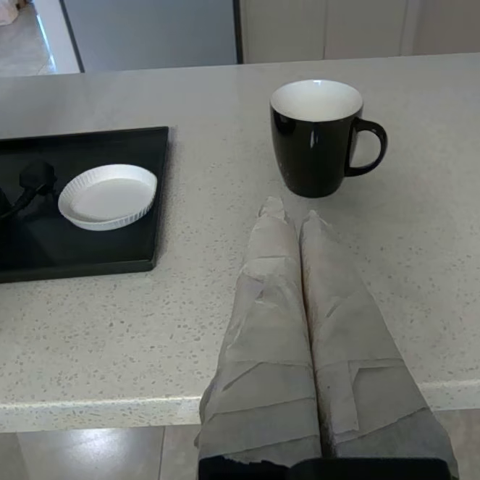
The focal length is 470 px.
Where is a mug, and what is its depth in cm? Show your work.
Location: (317, 124)
Opposite edges: (276, 157), (362, 107)
Size in pixels = sqrt((362 - 276)^2 + (157 - 107)^2) = 99 px
Real size ≈ 9.3 cm
Distance = focal length * real size / size in pixels = 470 * 9.3 / 99 = 44.2 cm
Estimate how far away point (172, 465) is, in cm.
114.9
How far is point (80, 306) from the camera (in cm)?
39.2
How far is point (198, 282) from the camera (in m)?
0.405
